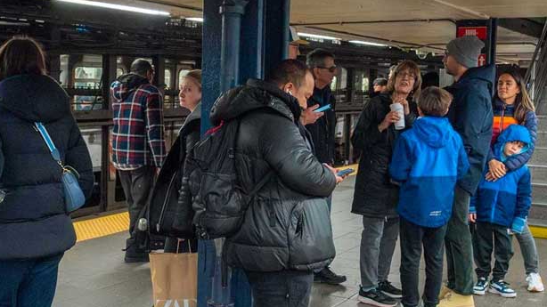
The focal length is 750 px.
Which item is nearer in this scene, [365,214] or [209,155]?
[209,155]

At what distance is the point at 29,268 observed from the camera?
3.23 meters

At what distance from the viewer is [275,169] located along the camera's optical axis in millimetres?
3099

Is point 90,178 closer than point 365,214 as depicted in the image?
Yes

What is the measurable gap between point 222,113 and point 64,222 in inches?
34.0

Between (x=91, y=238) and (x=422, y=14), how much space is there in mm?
4304

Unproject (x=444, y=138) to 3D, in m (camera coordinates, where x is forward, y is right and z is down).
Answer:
(4.81, 1.04, -0.09)

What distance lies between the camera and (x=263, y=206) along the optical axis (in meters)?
3.13

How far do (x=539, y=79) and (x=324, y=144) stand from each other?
19.8 ft

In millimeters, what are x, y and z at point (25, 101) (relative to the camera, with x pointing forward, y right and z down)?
(3090, -1047, -220)

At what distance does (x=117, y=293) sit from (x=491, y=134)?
2907mm

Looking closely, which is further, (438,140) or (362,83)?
(362,83)

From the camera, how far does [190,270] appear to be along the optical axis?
4.08 m

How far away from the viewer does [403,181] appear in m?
4.89

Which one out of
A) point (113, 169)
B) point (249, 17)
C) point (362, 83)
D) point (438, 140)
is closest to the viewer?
point (249, 17)

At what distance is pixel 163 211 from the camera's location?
12.0ft

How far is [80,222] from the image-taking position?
805cm

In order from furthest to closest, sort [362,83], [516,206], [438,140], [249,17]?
[362,83] → [516,206] → [438,140] → [249,17]

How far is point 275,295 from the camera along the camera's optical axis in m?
3.18

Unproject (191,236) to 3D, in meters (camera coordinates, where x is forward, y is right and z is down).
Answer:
(3.53, -0.39, 0.39)

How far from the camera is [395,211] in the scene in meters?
5.35

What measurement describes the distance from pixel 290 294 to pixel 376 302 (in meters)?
2.44

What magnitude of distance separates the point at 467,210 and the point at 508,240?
90 centimetres
